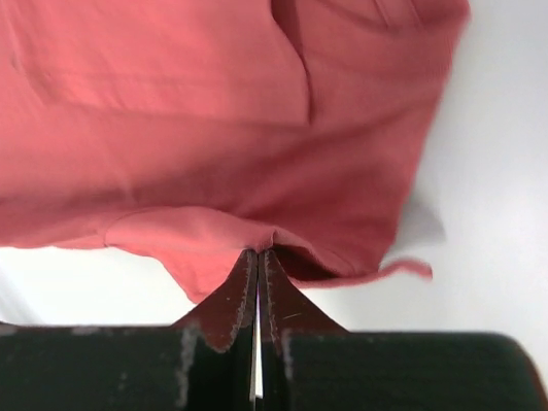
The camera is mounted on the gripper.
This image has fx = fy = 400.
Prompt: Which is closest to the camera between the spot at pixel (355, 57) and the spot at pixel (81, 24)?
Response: The spot at pixel (355, 57)

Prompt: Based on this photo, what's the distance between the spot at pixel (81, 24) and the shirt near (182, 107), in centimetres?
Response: 7.1 cm

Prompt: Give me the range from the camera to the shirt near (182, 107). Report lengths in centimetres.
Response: 22.6 cm

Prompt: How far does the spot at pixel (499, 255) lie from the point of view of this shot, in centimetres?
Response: 21.5 cm

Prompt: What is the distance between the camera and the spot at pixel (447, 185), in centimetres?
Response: 20.9 cm

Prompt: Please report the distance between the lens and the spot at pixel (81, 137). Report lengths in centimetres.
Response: 25.4 cm

